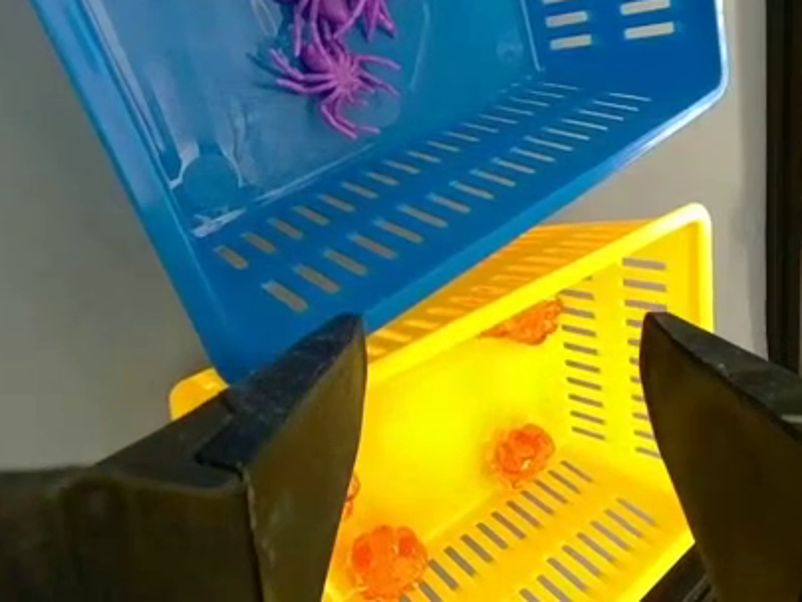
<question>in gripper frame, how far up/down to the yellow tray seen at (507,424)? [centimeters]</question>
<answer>Move the gripper 7.9 centimeters down.</answer>
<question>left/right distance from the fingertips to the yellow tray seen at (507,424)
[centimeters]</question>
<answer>Close to 1.2 centimeters to the right.</answer>
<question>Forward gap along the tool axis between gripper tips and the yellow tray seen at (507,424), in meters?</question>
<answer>0.087 meters along the approach axis.</answer>
